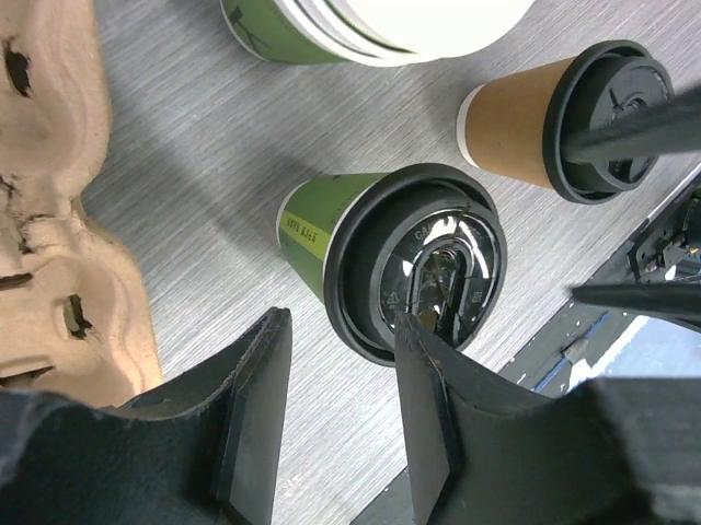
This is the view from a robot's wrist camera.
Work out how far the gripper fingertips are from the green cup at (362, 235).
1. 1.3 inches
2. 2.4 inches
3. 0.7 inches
1. 1.3 inches

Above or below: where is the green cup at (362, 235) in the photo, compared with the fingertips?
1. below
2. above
2. above

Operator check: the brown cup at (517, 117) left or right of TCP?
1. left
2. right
2. right

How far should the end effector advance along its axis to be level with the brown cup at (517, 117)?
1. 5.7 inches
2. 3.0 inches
1. 5.7 inches

